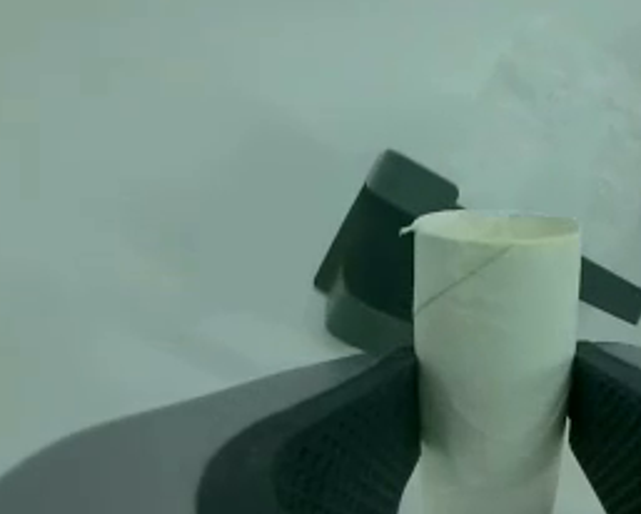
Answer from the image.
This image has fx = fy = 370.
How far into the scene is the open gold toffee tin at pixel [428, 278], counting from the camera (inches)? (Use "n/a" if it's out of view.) n/a
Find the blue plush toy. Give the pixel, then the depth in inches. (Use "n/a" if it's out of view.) n/a
Estimate how far from the lens the tube at pixel [492, 363] is. Measure in inches. (Use "n/a" if it's out of view.) Roughly 3 inches.
